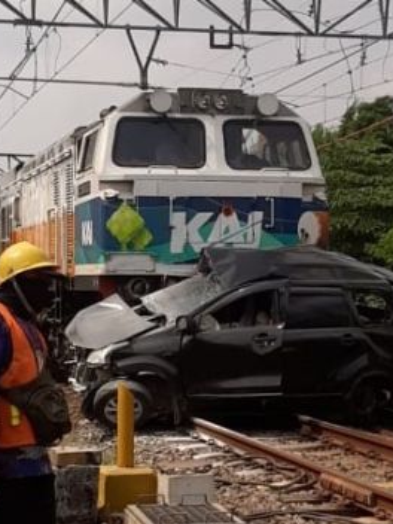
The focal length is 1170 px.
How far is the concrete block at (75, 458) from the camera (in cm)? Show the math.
Edges: (50, 457), (101, 457)
Actual span: about 33.7 cm
Apparent span = 101 - 50 = 51 px
Distance = focal length * actual span / apparent span = 1170 * 33.7 / 51 = 773.1 cm
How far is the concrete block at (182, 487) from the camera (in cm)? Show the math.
Edges: (157, 489), (215, 489)
Actual span: about 35.5 cm
Apparent span = 215 - 157 = 58 px
Distance = focal length * actual span / apparent span = 1170 * 35.5 / 58 = 716.1 cm
